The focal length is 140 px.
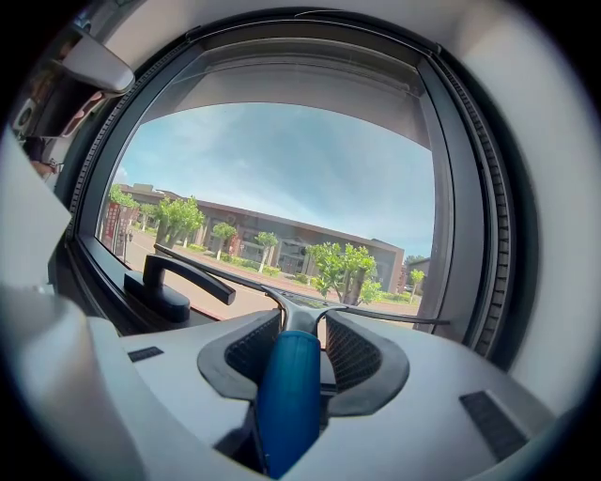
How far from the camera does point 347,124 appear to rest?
1042 millimetres

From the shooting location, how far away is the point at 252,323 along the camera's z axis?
0.072 m

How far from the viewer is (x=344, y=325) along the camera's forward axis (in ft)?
0.245

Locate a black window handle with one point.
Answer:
(192, 271)

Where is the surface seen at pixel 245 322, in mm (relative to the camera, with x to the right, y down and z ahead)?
(-33, 46, 71)

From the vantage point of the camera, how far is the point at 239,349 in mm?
52

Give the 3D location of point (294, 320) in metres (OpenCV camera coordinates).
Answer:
(-0.007, 0.058, 0.096)

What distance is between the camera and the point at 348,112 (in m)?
1.057

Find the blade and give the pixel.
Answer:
(383,316)

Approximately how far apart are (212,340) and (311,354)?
2.23 inches

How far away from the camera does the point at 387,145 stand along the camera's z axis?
1031 millimetres

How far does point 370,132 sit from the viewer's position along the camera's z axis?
40.94 inches

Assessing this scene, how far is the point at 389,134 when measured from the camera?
104.5 cm

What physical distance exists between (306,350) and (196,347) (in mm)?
61
